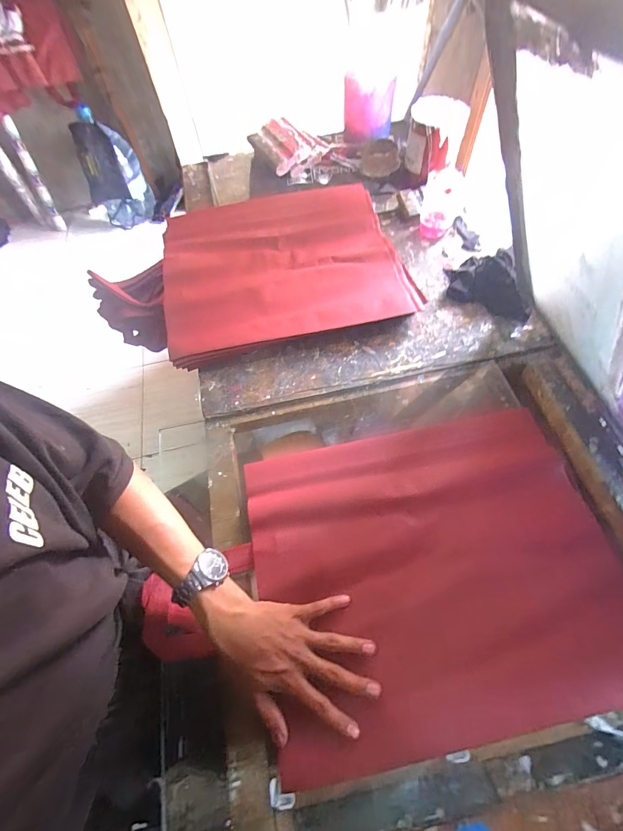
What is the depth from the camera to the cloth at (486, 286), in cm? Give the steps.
Opposite edges: (445, 293), (520, 293)
Physical span across the line of sight: about 13.7 cm
Span in pixels = 520 - 445 = 75 px
Focal length: about 360 px
Distance from the camera = focal length * physical span / span in pixels = 360 * 13.7 / 75 = 65.8 cm
